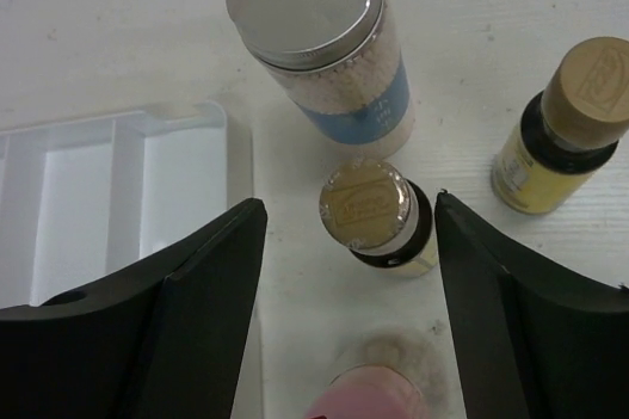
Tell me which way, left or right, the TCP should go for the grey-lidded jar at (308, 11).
It's left for the grey-lidded jar at (308, 11).
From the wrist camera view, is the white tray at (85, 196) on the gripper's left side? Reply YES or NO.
YES
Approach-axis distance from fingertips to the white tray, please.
10.3 centimetres more.
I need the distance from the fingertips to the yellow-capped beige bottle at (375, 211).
About 1.3 centimetres from the yellow-capped beige bottle at (375, 211).
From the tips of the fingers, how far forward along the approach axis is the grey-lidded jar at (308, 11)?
6.0 centimetres ahead.
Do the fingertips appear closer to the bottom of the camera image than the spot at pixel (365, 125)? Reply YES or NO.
YES.
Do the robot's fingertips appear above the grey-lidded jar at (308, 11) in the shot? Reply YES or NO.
NO.
